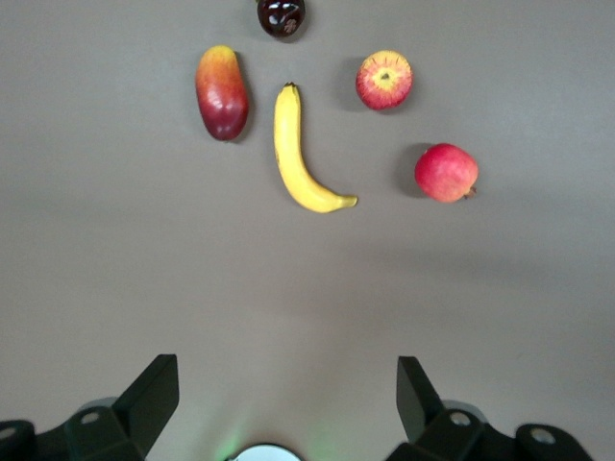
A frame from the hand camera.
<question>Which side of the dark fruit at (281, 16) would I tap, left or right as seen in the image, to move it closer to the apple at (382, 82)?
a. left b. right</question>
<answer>a</answer>
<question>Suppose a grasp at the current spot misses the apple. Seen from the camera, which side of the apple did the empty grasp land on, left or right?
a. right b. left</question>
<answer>b</answer>
